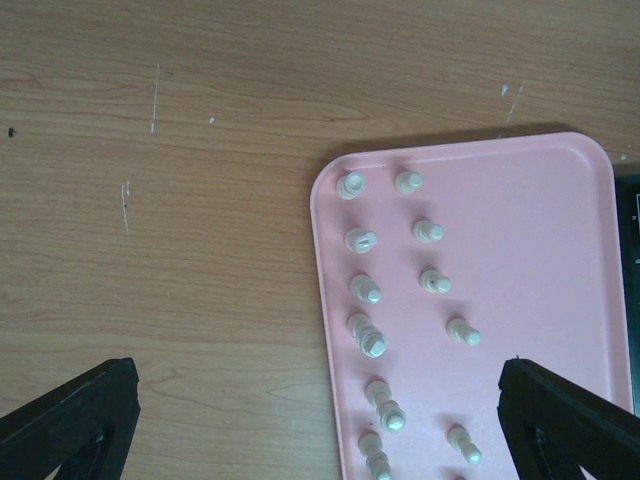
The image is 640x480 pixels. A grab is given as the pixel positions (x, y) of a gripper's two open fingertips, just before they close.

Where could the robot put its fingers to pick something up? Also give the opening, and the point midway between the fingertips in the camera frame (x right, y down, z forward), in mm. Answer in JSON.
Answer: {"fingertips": [[355, 212], [358, 262]], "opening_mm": 34, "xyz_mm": [28, -3, 269]}

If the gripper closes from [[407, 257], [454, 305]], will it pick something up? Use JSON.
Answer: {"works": true}

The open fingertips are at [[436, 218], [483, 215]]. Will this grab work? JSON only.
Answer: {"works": false, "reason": "misses"}

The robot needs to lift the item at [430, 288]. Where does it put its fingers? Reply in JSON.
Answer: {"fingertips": [[424, 304], [440, 256]]}

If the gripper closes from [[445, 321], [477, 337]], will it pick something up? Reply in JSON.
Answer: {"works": true}

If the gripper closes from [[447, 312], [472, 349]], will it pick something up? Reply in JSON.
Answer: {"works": true}

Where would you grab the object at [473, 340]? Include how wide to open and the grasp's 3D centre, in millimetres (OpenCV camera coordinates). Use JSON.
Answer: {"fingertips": [[445, 345], [477, 314]], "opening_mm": 32, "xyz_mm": [104, 63, 279]}

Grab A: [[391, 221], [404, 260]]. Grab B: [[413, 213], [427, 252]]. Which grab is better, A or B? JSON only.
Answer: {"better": "B", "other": "misses"}

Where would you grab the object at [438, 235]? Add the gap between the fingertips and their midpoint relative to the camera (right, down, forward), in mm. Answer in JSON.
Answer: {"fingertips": [[422, 205], [422, 257]], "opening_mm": 36, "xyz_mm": [75, -7, 275]}

